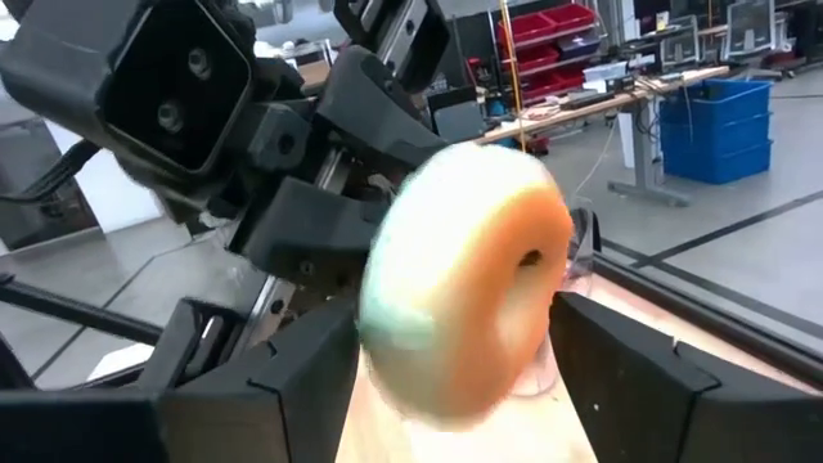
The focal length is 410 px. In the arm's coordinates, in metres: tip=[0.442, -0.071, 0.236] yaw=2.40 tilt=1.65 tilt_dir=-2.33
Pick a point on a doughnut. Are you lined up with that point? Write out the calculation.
Doughnut: pixel (470, 283)
Going straight down, the gripper lands at: (453, 303)
Gap right in the picture ~ 0.005 m
Gap up in the picture ~ -0.020 m (measured in the arm's xy plane; from this camera angle, the point appears above the landing spot)
Picture right, in the arm's axes = (cos(yaw), sin(yaw)) = (cos(2.40), sin(2.40)) = (-0.737, 0.675)
Picture up, in the arm's axes = (-sin(yaw), cos(yaw)) = (-0.675, -0.737)
Move = gap right * picture right + gap up * picture up = 0.005 * (-0.737, 0.675) + (-0.020) * (-0.675, -0.737) = (0.010, 0.018) m
Goal = tip + move = (0.442, -0.071) + (0.010, 0.018) = (0.452, -0.053) m
Length of the move = sqrt(0.010**2 + 0.018**2) = 0.021 m
Lined up (within 0.02 m)? 0.021 >= 0.02, so no
